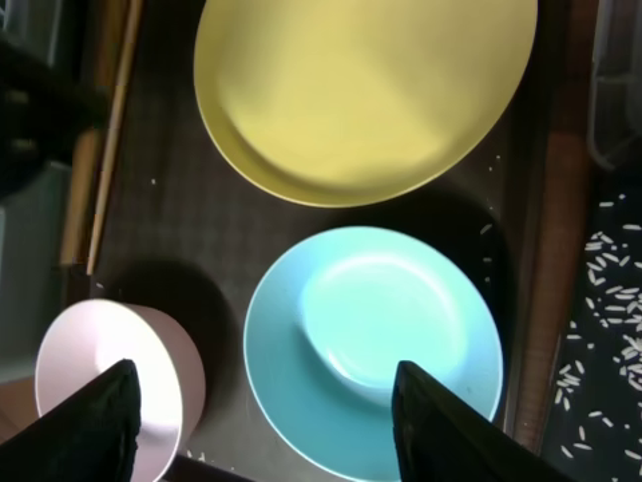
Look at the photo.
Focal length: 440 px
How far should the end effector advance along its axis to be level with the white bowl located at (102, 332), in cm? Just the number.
17.4
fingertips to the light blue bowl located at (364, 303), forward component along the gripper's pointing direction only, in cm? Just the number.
13.5
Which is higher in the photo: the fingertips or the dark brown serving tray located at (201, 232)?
The dark brown serving tray located at (201, 232).
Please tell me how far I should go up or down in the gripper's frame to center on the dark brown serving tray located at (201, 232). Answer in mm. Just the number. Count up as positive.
-45
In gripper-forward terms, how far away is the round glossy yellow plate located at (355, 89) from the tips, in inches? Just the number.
7.5
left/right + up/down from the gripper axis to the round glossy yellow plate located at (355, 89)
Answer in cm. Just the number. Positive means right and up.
[5.3, 4.6]
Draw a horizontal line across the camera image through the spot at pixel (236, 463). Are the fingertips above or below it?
Above.
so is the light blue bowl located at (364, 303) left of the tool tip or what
No.
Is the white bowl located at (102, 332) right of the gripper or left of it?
left
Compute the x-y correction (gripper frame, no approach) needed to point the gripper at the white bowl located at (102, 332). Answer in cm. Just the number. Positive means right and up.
[-11.1, -11.3]
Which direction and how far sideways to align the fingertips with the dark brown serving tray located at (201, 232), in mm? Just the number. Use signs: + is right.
-41
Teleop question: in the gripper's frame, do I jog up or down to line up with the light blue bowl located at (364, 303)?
down
